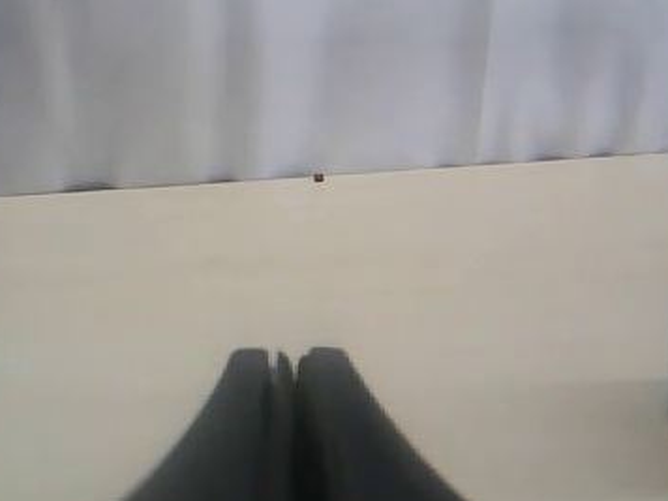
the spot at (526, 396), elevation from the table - 0mm
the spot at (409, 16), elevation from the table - 121mm
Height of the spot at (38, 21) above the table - 131mm
